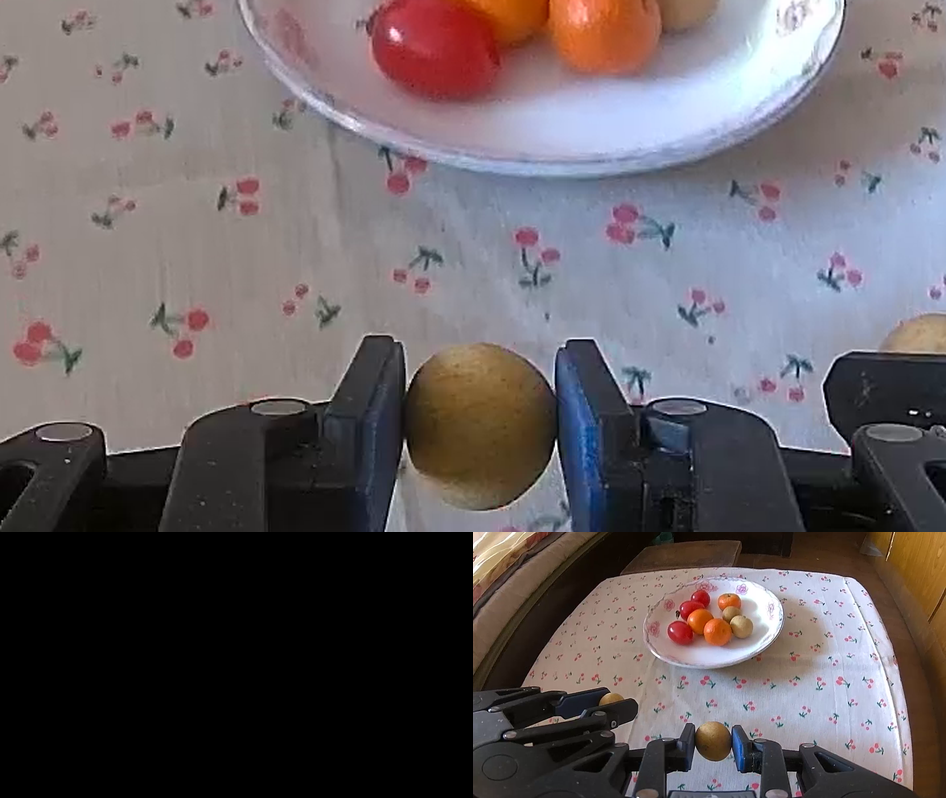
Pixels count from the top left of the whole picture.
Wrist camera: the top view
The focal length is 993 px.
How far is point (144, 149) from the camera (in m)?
0.277
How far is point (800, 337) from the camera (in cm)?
24.5
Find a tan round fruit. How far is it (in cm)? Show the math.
Location: (478, 426)
Edges: (481, 344), (481, 510)
Size in the image = 510 - 344 = 166 px
Physical size: about 2.5 cm
Depth = focal length * physical size / size in the image = 993 * 2.5 / 166 = 15.0 cm
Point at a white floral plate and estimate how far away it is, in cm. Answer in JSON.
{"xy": [772, 90], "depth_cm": 26.6}
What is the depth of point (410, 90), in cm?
28.5
